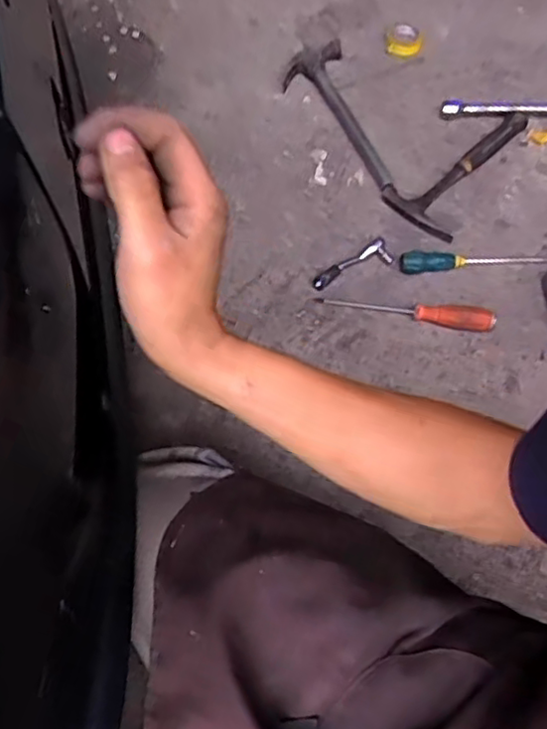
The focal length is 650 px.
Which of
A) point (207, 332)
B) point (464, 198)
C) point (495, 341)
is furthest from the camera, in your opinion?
point (464, 198)

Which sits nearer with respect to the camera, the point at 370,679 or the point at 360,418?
the point at 360,418

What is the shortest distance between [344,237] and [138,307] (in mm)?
748

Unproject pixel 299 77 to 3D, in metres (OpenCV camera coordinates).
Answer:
(0.047, -0.484, 1.206)

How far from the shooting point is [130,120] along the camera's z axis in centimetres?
35.3

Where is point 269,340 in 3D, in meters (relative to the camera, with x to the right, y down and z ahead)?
(-0.005, -0.031, 0.984)

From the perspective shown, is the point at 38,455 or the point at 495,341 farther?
the point at 495,341

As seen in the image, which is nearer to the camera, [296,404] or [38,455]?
[296,404]

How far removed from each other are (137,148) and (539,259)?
2.697ft

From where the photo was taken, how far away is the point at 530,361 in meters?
0.941

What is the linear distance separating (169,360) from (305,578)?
0.234 m

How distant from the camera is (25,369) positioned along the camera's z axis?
42.7cm

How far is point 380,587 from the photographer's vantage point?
495mm

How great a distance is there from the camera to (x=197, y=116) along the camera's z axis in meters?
1.184

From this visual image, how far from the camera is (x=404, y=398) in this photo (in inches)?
16.43

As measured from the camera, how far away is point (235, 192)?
1.112 meters

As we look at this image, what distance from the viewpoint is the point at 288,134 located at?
1166 millimetres

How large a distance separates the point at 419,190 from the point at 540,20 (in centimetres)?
41.9

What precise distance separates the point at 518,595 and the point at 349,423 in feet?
1.752

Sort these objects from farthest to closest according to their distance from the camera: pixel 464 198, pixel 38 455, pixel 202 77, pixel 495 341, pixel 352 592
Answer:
1. pixel 202 77
2. pixel 464 198
3. pixel 495 341
4. pixel 352 592
5. pixel 38 455

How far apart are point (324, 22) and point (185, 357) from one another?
1.097 m

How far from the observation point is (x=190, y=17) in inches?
51.16

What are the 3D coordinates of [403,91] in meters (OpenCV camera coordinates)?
(0.225, -0.458, 1.193)
